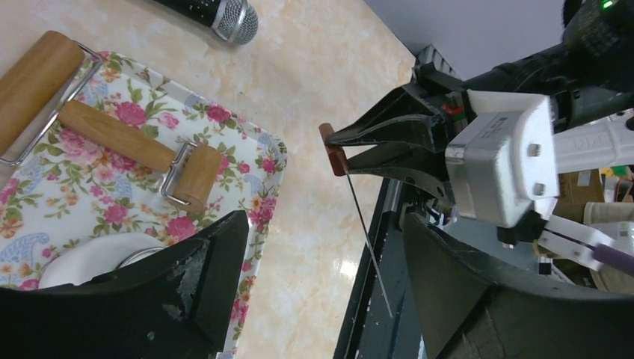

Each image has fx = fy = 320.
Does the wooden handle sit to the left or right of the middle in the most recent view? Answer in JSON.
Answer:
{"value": "left"}
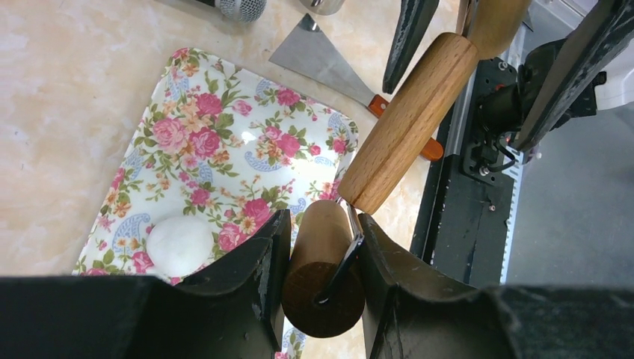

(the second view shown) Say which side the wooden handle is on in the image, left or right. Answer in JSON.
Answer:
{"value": "right"}
